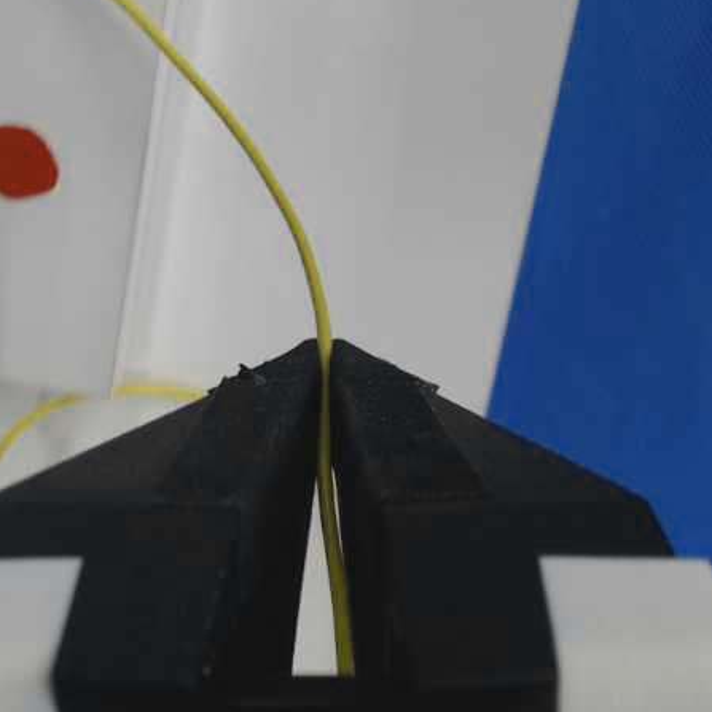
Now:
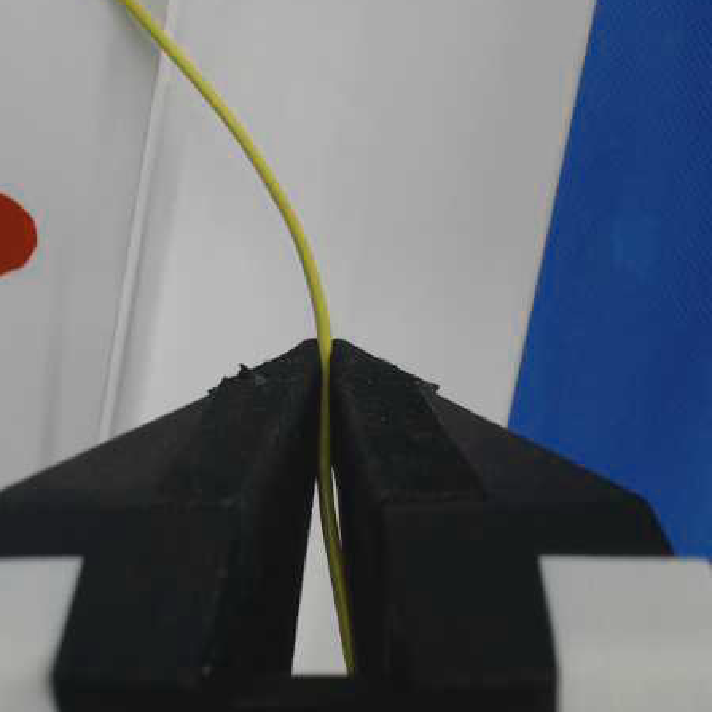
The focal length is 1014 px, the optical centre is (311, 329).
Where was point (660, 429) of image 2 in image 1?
[701, 102]
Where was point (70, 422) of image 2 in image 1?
[130, 50]
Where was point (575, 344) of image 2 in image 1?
[620, 12]
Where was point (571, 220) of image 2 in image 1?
out of view
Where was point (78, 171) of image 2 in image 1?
out of view
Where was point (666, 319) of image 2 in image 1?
out of view
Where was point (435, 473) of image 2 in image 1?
on the gripper
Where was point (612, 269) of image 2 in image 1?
out of view
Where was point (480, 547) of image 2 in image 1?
on the gripper
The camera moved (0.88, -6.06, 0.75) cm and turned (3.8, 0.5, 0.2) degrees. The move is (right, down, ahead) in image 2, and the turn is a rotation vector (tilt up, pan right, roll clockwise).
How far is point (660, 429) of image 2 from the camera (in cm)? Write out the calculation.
Same point in image 1: (701, 102)
Lens distortion: small
Without the rotation = (701, 102) rotated by (-3.8, -0.5, -0.2) degrees = (685, 171)
Shift in y = 171 − 429 = -258 px
Pixels from centre = 171 − 329 = -158 px
Depth = (focal length × move down − pixels from centre × move ahead) ÷ shift = (1014 × (-6.06) − (-158) × 0.75) ÷ (-258) = (-6144.84 − (-118.5)) ÷ (-258) = -6026.34 ÷ (-258) = 23.4 cm
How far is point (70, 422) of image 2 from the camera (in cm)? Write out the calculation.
Same point in image 1: (130, 50)
Lens distortion: small
Without the rotation = (130, 50) rotated by (-3.8, -0.5, -0.2) degrees = (123, 121)
Shift in y = 121 − 422 = -301 px
Pixels from centre = 121 − 329 = -208 px
Depth = (focal length × move down − pixels from centre × move ahead) ÷ shift = (1014 × (-6.06) − (-208) × 0.75) ÷ (-301) = (-6144.84 − (-156)) ÷ (-301) = -5988.84 ÷ (-301) = 19.9 cm
